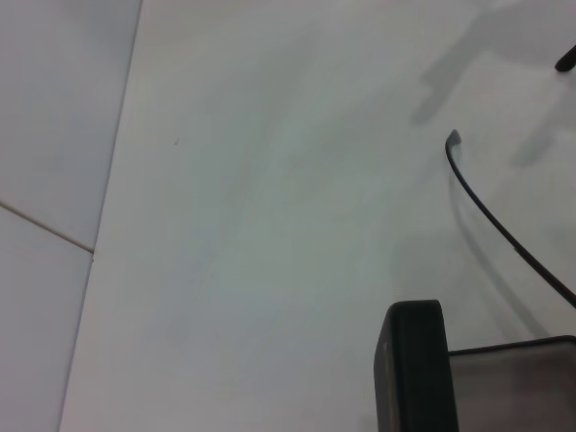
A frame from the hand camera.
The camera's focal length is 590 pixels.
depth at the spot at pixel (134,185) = 49.9 cm.
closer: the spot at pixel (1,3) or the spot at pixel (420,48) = The spot at pixel (420,48).
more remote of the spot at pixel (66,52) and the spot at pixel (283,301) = The spot at pixel (66,52).
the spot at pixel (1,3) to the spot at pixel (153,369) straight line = 30.0 cm.
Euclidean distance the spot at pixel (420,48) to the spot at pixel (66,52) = 29.9 cm.
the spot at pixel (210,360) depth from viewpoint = 36.3 cm.
